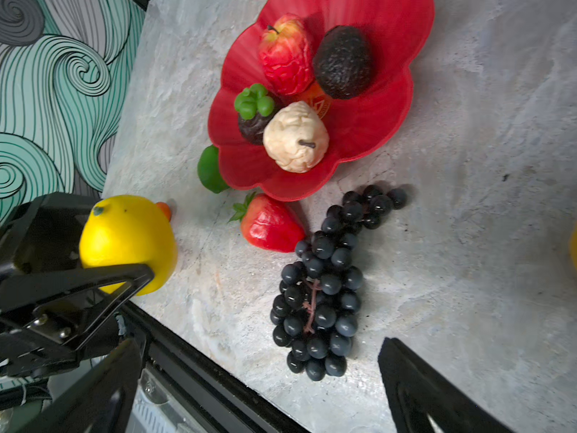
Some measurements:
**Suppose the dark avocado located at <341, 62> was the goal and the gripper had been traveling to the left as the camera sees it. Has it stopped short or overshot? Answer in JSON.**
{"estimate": "overshot"}

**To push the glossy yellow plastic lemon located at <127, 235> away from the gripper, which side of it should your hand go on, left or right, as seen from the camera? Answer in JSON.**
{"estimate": "right"}

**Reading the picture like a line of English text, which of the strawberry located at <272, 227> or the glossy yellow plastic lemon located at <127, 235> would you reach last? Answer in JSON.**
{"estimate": "the strawberry"}

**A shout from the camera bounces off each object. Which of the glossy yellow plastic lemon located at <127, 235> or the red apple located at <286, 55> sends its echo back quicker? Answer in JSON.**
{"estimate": "the glossy yellow plastic lemon"}

